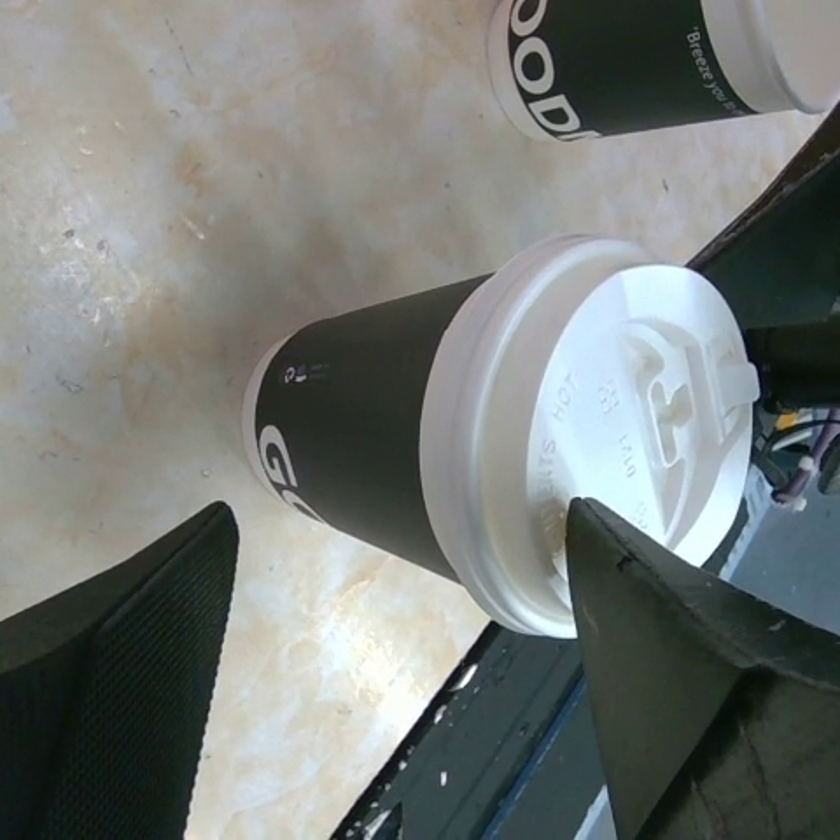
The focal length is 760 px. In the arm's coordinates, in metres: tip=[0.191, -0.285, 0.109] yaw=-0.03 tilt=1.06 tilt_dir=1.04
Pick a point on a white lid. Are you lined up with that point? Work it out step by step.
White lid: at (592, 394)
Where the gripper would land if it went straight down: (400, 518)
Error right in the picture ≈ 0.029 m
Error up in the picture ≈ 0.024 m
Picture right, in the arm's axes = (cos(yaw), sin(yaw)) = (cos(-0.03), sin(-0.03)) = (1.000, -0.030)
Picture up, in the arm's axes = (-sin(yaw), cos(yaw)) = (0.030, 1.000)
Move = error right · picture right + error up · picture up = 0.029 · (1.000, -0.030) + 0.024 · (0.030, 1.000) = (0.030, 0.023) m
Goal = tip + move = (0.191, -0.285) + (0.030, 0.023) = (0.221, -0.262) m
Distance to move = √(0.030² + 0.023²) = 0.038 m
Lined up (within 0.02 m)? 0.038 ≥ 0.02, so no
